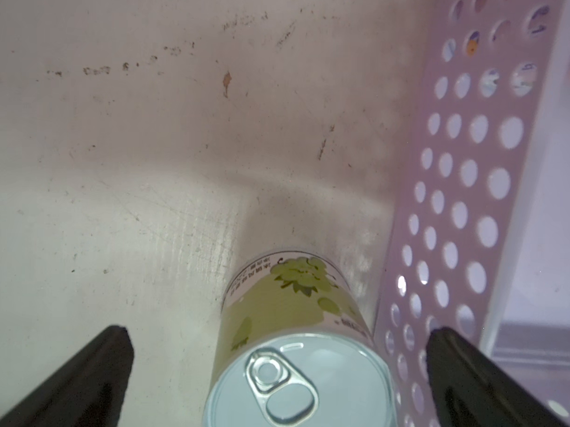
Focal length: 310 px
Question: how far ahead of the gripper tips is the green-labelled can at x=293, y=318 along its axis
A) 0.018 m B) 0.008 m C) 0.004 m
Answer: A) 0.018 m

